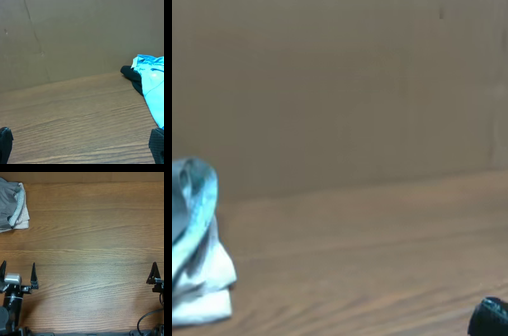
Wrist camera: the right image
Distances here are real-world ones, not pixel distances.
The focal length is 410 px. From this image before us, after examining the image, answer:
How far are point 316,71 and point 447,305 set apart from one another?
335 millimetres

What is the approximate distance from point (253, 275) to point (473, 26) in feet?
1.457

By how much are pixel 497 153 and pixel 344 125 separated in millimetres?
260

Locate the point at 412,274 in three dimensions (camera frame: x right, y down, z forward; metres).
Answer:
(0.076, 0.116, 0.464)

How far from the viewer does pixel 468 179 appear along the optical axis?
0.682 metres

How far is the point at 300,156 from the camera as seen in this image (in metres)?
0.622

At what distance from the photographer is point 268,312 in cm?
40.6

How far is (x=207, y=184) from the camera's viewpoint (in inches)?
18.88

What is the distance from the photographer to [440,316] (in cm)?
40.6

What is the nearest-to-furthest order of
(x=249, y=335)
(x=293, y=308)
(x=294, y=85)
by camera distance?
1. (x=249, y=335)
2. (x=293, y=308)
3. (x=294, y=85)

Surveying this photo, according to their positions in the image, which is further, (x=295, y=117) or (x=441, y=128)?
(x=441, y=128)

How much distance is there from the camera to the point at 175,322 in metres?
0.379

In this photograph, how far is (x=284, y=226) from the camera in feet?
1.830

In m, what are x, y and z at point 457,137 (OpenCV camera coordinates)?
(0.178, -0.047, 0.671)

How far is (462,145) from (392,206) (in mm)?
165

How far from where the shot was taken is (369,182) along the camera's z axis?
2.200 feet

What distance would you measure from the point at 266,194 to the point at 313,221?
0.107m

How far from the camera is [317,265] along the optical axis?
48.0 cm

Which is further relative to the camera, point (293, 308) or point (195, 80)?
point (195, 80)

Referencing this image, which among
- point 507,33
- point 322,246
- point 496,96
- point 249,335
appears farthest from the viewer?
point 496,96

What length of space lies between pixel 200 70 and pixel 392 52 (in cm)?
26.3

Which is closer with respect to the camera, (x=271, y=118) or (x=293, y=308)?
(x=293, y=308)

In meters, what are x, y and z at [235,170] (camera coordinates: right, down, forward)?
(-0.160, 0.004, 0.607)
